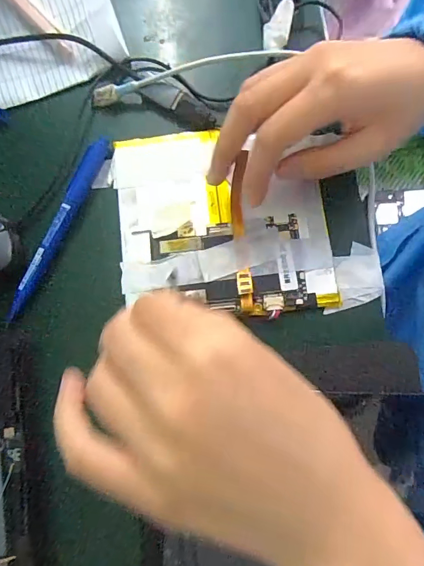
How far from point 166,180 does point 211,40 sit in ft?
0.564

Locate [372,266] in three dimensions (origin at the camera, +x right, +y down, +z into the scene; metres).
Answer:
(0.098, -0.010, 0.235)

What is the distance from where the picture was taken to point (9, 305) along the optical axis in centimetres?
23.9

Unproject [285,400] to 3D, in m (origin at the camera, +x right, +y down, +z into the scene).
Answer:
(0.025, 0.039, 0.130)

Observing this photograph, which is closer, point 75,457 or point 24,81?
point 75,457

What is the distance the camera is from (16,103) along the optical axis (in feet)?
0.891

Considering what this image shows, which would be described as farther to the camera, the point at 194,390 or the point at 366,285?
the point at 366,285

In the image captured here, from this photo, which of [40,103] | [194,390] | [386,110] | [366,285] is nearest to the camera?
[194,390]

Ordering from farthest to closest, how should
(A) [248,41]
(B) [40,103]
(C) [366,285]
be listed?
(A) [248,41], (B) [40,103], (C) [366,285]

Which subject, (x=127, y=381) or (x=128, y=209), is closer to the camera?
(x=127, y=381)

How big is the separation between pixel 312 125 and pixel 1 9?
0.259 metres

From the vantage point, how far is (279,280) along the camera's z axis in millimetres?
233

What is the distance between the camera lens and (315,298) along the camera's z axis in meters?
0.232

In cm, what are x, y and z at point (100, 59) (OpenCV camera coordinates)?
(-7.8, -15.7, 26.8)

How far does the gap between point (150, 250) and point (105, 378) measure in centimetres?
11.5

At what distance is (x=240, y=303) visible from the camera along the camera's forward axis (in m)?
0.232

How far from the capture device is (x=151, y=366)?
0.131 metres

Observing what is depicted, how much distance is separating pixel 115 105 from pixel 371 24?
1.833 feet

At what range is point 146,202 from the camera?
0.820 feet

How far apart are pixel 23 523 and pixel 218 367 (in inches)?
6.56

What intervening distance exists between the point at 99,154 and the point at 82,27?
0.321 feet

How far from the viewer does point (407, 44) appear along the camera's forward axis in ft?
0.661

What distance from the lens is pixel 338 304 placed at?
23.3cm
